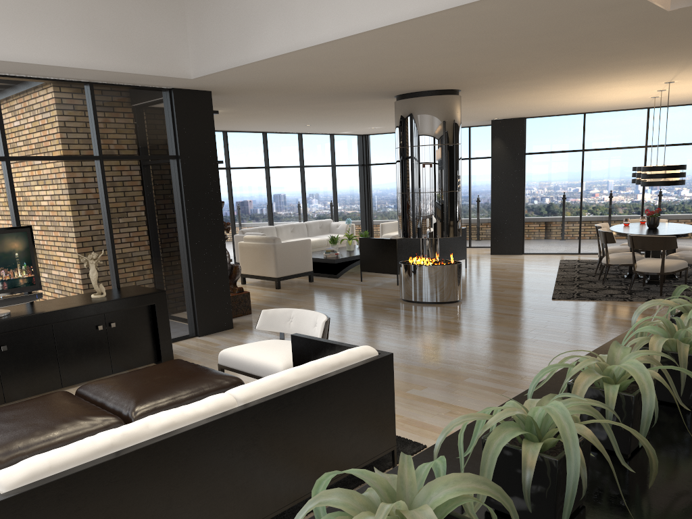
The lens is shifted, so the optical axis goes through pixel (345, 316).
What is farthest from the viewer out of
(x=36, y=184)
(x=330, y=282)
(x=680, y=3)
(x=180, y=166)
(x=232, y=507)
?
(x=330, y=282)

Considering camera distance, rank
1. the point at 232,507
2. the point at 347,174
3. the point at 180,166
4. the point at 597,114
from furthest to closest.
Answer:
the point at 347,174
the point at 597,114
the point at 180,166
the point at 232,507

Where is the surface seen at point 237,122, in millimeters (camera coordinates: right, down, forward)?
(-1846, -3302, 10154)

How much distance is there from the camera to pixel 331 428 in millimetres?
3018

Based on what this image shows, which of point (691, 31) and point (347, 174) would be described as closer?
point (691, 31)

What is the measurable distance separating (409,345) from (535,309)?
223 cm

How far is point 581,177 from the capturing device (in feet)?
38.4

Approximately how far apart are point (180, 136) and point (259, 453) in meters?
4.76

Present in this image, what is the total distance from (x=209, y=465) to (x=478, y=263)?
9659 millimetres

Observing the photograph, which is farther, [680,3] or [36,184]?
[36,184]

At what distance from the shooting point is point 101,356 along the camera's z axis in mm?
5479

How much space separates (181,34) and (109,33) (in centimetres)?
73

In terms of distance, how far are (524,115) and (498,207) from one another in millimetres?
1850

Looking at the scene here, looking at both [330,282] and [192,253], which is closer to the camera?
[192,253]

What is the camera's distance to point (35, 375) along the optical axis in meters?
5.08

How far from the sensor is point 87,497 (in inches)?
83.7

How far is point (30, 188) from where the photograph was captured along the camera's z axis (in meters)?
5.52

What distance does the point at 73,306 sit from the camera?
5190 millimetres

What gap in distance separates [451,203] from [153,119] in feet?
12.3

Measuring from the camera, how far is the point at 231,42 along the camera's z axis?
17.6 feet

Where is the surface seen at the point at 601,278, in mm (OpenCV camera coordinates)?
(3947, -586, 9229)

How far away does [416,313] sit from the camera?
24.8ft

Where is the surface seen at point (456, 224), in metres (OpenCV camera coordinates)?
(1.45, -1.21, 7.85)
